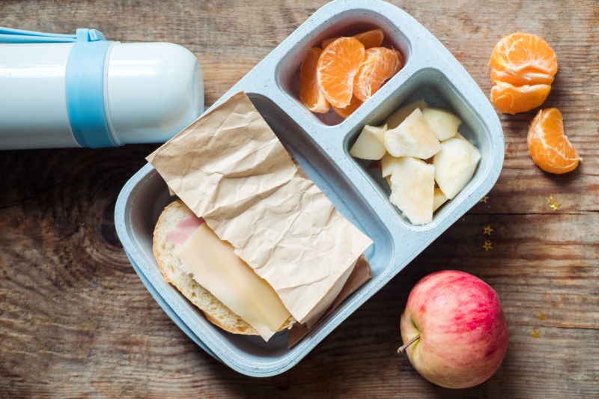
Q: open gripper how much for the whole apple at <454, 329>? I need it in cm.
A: The true width of the whole apple at <454, 329> is 6.8 centimeters.
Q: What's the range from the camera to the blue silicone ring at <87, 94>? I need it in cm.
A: The camera sees the blue silicone ring at <87, 94> at a depth of 49.3 centimeters.
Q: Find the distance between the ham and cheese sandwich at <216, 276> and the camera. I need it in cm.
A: In this image, the depth of the ham and cheese sandwich at <216, 276> is roughly 50.7 centimeters.
